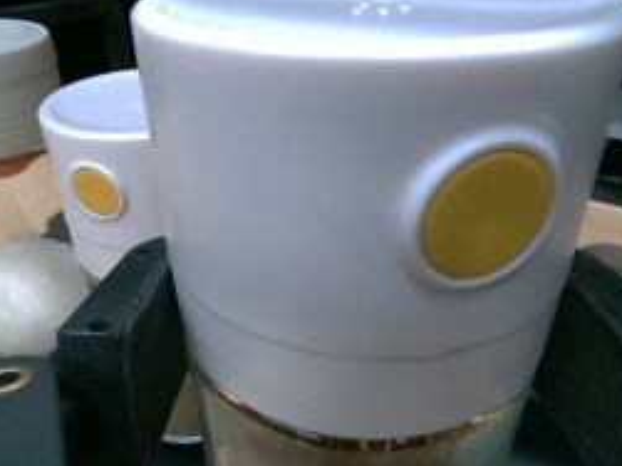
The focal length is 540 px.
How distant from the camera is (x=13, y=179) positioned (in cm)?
19.2

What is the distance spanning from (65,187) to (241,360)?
104 millimetres

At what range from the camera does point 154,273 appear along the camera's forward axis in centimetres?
7.9

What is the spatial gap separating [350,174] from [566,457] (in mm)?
204

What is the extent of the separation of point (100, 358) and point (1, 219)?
0.16 m

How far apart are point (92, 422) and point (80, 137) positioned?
87 mm

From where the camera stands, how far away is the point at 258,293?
0.187 feet

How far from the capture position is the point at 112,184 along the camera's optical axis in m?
0.14

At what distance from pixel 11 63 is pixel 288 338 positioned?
16.2 cm

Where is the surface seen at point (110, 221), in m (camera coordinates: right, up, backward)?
(-0.054, 0.003, -0.144)

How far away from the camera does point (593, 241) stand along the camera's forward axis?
362 millimetres

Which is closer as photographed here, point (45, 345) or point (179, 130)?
point (179, 130)

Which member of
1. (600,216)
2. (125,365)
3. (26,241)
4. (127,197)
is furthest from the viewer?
(600,216)

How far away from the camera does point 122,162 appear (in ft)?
0.44

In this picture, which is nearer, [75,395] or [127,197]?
[75,395]

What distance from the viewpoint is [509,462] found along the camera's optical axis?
202mm

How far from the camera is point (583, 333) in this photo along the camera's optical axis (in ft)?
0.24

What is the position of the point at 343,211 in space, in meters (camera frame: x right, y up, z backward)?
(0.003, 0.002, -0.049)

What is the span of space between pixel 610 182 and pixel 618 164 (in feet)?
0.24

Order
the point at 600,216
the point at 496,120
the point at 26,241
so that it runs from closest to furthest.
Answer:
the point at 496,120 → the point at 26,241 → the point at 600,216

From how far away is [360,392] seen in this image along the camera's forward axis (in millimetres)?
61

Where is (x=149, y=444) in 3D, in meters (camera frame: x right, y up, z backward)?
(-0.022, -0.029, -0.073)

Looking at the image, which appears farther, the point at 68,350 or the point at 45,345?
the point at 45,345
